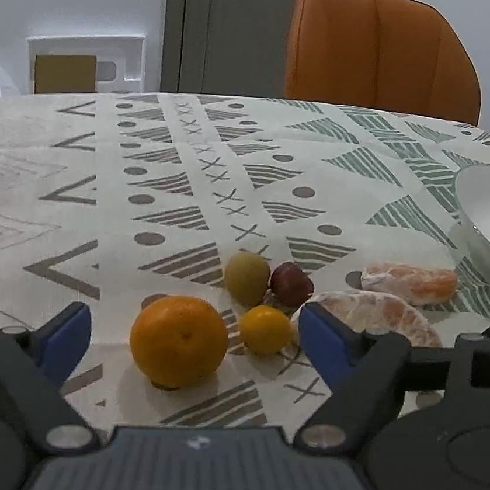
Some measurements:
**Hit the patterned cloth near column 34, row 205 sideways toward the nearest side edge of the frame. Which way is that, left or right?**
left

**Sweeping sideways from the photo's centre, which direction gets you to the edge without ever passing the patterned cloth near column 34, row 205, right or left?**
right

